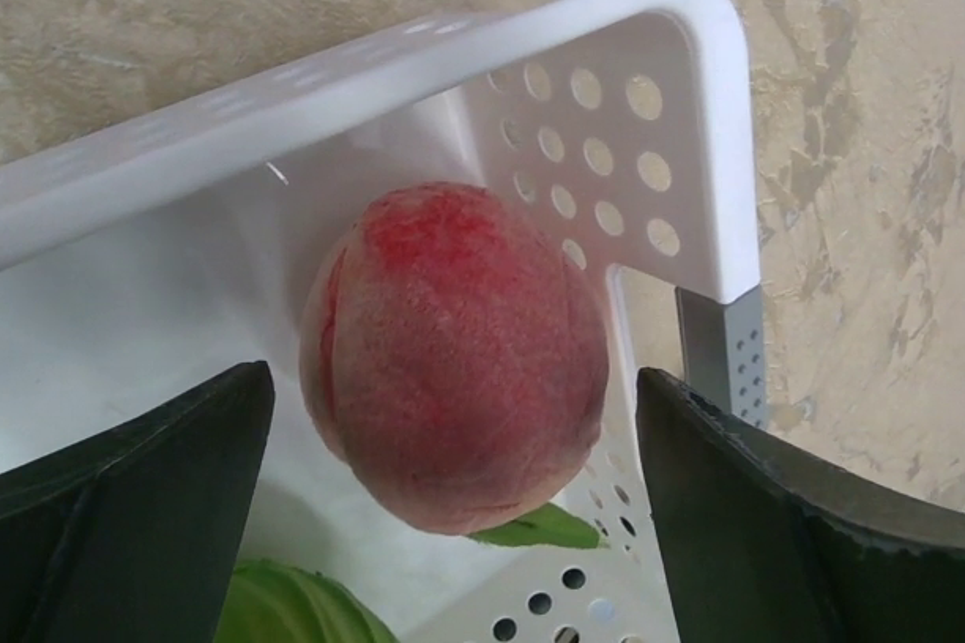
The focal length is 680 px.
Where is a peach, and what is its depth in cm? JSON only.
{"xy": [454, 366], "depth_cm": 12.4}
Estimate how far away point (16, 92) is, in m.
0.133
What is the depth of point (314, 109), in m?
0.083
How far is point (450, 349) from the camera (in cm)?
12.4
